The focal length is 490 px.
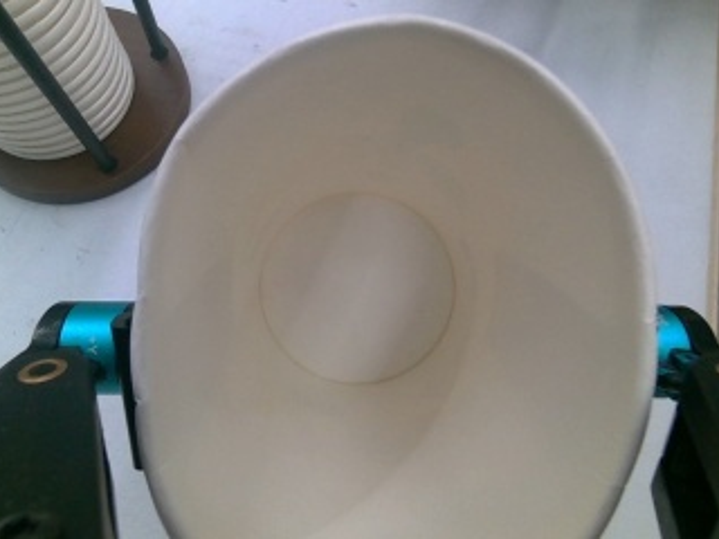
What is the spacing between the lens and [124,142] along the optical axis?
0.687 feet

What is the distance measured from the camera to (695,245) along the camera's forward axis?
23.1 centimetres

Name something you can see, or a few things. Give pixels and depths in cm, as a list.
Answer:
- paper cup (392, 326): 13.5 cm

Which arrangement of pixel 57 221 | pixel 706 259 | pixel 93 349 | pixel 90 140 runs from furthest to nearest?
1. pixel 706 259
2. pixel 57 221
3. pixel 90 140
4. pixel 93 349

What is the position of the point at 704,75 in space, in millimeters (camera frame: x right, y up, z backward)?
(178, 101, -267)

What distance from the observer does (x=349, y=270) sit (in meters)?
0.135

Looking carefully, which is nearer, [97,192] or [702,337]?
[702,337]

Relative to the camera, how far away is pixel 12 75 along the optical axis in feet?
0.525

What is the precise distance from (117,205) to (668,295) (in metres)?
0.245

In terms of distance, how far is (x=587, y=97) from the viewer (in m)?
0.255

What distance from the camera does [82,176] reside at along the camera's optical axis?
0.666ft

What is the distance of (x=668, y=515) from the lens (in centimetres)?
7.3

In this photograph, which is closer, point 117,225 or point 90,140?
point 90,140

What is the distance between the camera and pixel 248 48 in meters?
0.248

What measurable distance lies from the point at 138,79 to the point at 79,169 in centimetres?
5.2

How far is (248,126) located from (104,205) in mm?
160

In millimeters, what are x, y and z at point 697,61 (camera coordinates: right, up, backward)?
(176, 109, -270)

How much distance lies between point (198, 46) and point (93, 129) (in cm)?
7.9
